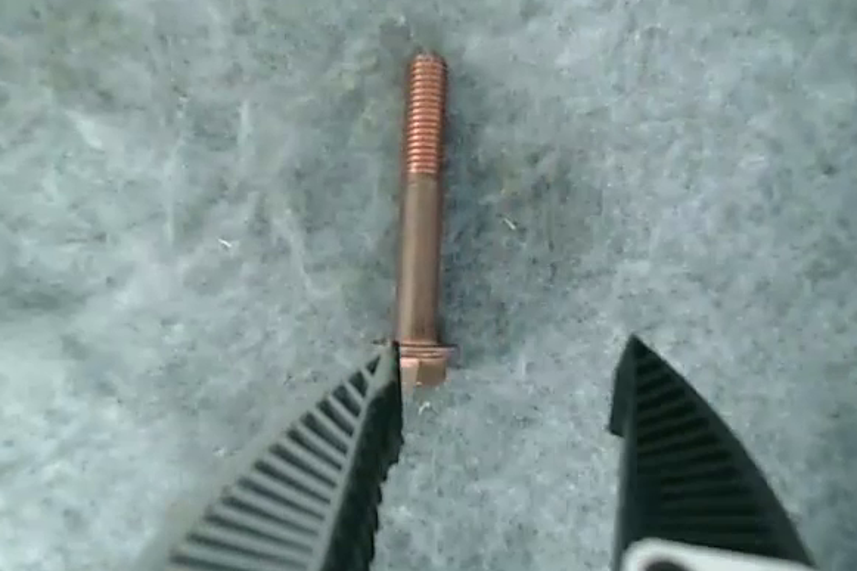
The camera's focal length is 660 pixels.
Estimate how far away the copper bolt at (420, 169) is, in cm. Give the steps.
Real span ≈ 6.9 cm
Edges: (419, 53), (423, 384)
Span in the image = sqrt((423 - 419)^2 + (384 - 53)^2) = 331 px
Distance from the camera = focal length * real span / span in the image = 660 * 6.9 / 331 = 13.8 cm
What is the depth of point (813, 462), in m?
0.154
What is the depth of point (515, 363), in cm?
15.4
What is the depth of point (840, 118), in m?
0.143
